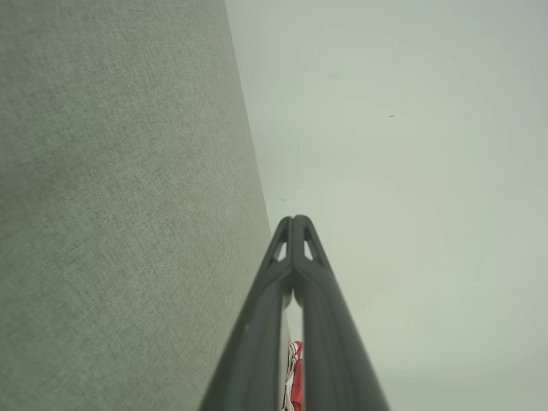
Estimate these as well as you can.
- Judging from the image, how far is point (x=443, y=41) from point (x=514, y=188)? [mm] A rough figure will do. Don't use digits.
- Two hundred fifty-five millimetres.
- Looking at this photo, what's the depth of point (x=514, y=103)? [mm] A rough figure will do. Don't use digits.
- Three hundred seventy millimetres.
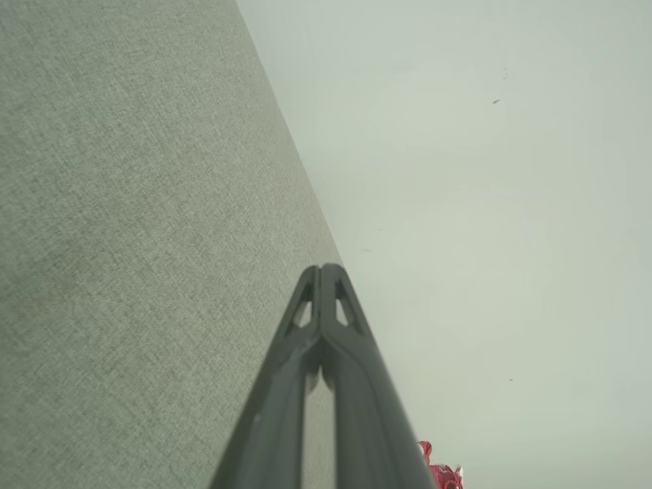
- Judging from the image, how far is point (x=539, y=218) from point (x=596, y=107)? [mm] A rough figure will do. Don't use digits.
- One hundred forty-eight millimetres.
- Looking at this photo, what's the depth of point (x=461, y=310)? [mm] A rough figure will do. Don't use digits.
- Six hundred six millimetres.
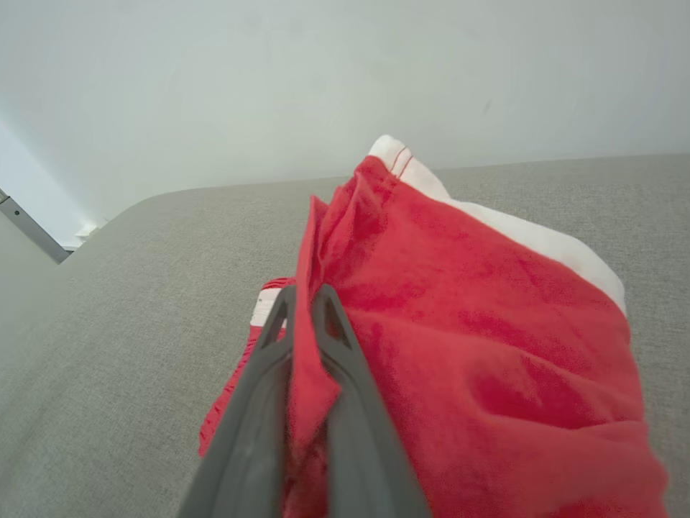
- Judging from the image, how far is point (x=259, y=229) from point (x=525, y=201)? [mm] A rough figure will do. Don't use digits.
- Two hundred forty-four millimetres.
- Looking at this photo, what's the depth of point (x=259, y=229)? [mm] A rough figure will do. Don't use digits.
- Three hundred seventy-one millimetres.
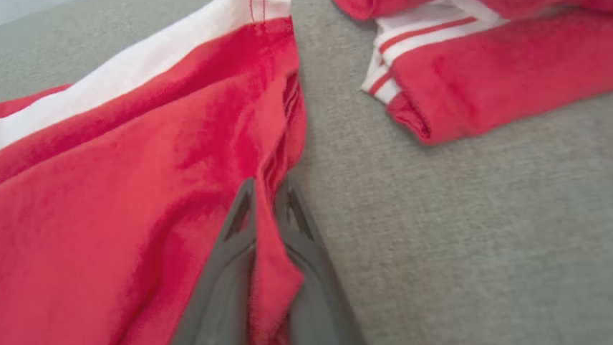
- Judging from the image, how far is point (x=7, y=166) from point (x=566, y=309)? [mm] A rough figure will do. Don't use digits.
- Two hundred seventeen millimetres.
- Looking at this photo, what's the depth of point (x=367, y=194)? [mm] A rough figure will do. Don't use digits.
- One hundred twenty-six millimetres.
